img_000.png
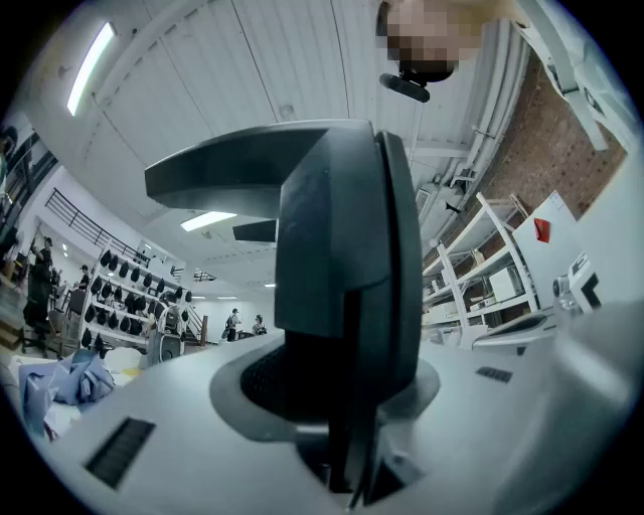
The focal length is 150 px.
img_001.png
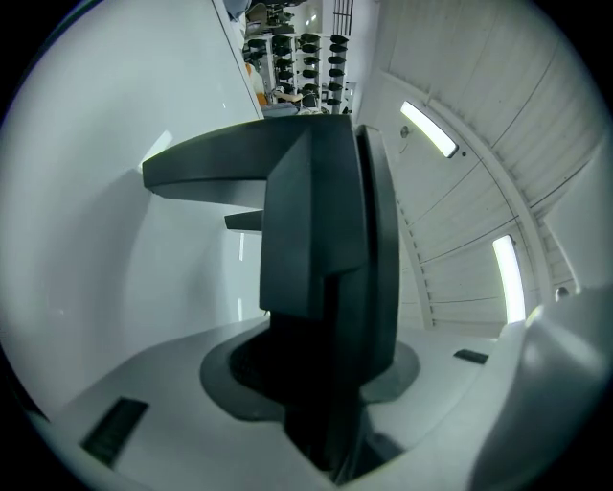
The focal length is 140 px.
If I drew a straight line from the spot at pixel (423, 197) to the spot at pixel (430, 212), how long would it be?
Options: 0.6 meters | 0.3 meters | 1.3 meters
0.3 meters
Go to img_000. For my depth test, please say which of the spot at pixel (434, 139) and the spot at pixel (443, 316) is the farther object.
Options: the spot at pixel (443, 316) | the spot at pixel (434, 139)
the spot at pixel (443, 316)
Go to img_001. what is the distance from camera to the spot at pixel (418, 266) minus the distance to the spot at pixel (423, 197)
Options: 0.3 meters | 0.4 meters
0.3 meters
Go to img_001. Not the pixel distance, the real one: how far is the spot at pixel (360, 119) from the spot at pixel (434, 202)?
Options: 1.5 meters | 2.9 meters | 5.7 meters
2.9 meters
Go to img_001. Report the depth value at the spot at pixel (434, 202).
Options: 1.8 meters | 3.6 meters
1.8 meters
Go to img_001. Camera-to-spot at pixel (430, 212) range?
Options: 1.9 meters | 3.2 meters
1.9 meters
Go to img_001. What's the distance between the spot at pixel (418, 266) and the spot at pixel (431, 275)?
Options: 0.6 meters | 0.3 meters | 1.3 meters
0.3 meters
